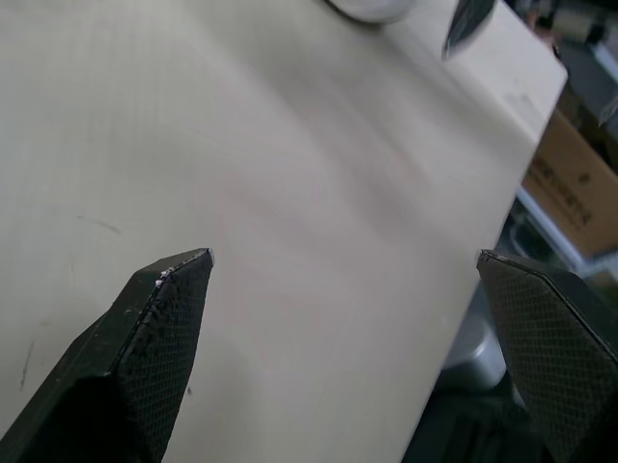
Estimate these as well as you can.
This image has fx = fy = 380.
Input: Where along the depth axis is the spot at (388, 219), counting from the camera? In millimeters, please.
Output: ~209 millimeters
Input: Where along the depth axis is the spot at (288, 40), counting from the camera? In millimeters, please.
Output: ~241 millimeters
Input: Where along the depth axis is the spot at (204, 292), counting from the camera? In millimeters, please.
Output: ~91 millimeters
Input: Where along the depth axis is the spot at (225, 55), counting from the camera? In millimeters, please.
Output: ~204 millimeters
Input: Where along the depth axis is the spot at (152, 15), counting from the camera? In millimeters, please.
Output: ~190 millimeters
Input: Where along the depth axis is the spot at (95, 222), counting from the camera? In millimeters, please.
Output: ~130 millimeters
